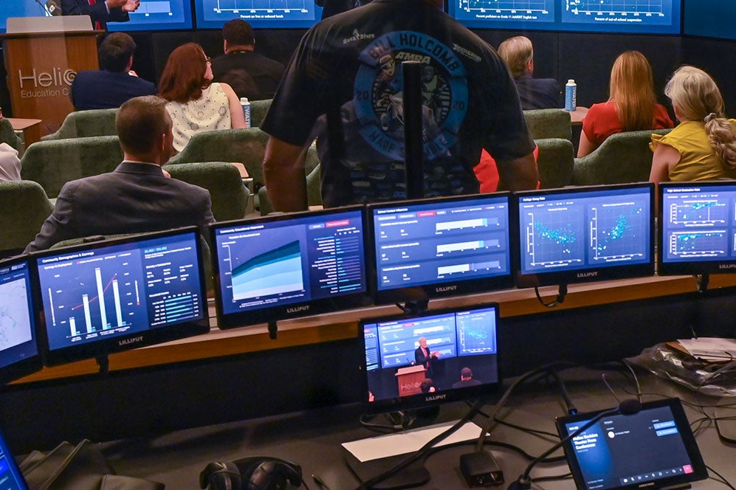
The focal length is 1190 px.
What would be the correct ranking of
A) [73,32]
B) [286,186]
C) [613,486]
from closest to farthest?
[613,486]
[286,186]
[73,32]

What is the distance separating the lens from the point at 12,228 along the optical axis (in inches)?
152

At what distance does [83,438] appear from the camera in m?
2.84

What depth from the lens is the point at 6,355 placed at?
2.44m

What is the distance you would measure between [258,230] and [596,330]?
1105mm

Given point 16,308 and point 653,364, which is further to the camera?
point 653,364

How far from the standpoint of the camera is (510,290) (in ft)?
10.4

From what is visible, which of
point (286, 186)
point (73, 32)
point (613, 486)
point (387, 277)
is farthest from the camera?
point (73, 32)

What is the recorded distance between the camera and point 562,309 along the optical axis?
127 inches

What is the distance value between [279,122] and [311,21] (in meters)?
4.17

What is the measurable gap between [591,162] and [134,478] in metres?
2.74

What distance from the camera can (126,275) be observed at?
8.55 ft

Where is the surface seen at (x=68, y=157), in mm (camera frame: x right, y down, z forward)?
(-1083, -308, 4498)

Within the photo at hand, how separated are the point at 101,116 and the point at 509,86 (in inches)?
97.3

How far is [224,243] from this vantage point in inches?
105

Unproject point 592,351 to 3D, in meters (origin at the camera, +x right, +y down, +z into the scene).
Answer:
(0.63, 0.30, 3.29)

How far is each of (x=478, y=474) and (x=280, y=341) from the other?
0.68 meters

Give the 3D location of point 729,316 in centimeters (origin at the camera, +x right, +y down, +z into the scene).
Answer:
(108, 21, 345)

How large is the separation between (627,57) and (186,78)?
6.32 feet

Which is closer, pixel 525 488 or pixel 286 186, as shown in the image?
pixel 525 488

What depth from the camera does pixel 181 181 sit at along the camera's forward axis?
139 inches

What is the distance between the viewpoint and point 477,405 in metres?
2.88

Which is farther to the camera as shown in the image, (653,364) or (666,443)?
(653,364)
